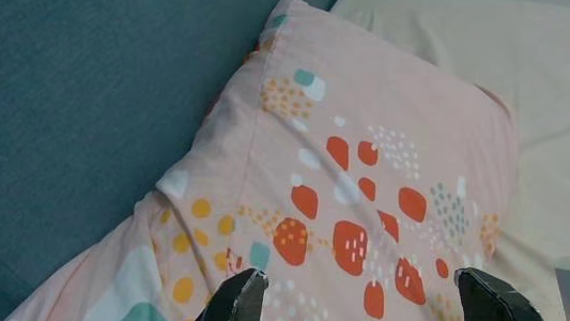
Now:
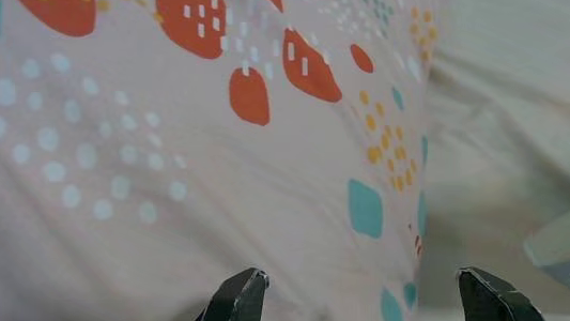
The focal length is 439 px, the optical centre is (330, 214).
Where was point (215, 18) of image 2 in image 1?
[361, 248]
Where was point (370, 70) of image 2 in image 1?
[446, 275]
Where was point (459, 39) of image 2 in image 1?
[519, 228]
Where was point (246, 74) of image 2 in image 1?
[374, 285]
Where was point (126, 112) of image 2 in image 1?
[314, 311]
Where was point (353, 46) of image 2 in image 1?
[438, 260]
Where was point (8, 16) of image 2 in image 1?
[271, 257]
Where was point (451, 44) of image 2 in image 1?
[513, 232]
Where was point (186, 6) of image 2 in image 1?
[347, 241]
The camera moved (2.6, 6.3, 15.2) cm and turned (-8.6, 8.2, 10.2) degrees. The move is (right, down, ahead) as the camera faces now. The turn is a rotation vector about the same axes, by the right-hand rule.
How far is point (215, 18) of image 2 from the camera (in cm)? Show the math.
Same point in image 1: (361, 248)
Lens distortion: small
Corrected for the turn = (361, 248) rotated by (8.6, -8.2, -10.2) degrees = (298, 182)
Parallax in y = 182 - 18 = 164 px
Pixels from centre = 182 - 214 = -32 px
Depth = (focal length * move down - pixels from centre * move ahead) / parallax = (439 * 6.3 - (-32) * 15.2) / 164 = (2765.7 - (-486.4)) / 164 = 3252.1 / 164 = 19.8 cm
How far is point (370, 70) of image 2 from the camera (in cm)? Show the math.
Same point in image 1: (446, 275)
Lens distortion: small
Corrected for the turn = (446, 275) rotated by (8.6, -8.2, -10.2) degrees = (383, 193)
Parallax in y = 193 - 70 = 123 px
Pixels from centre = 193 - 214 = -21 px
Depth = (focal length * move down - pixels from centre * move ahead) / parallax = (439 * 6.3 - (-21) * 15.2) / 123 = (2765.7 - (-319.2)) / 123 = 3084.9 / 123 = 25.1 cm
